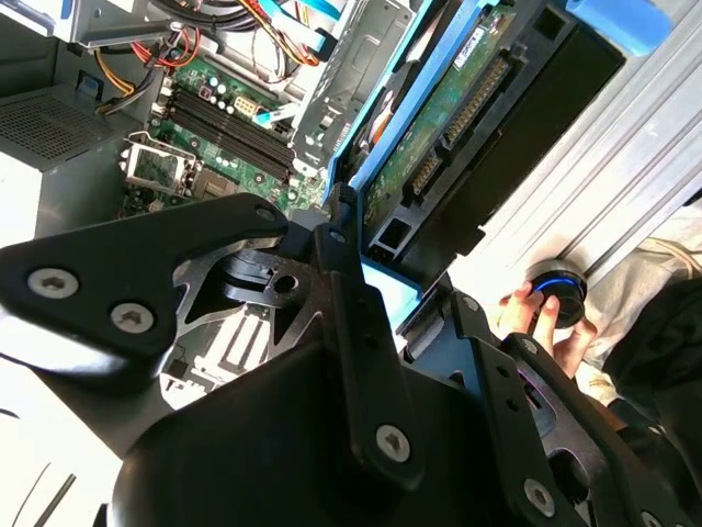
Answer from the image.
1. Straight-line distance, point [111, 111] to point [251, 505] in inches?
18.8 inches.
2. Which is further into the scene, point [479, 175] or point [248, 343]?
Point [248, 343].
3. Camera-to-point [544, 321] range in inches?
17.9 inches.
4. is point [111, 111] behind point [251, 505] depth-wise
Yes.
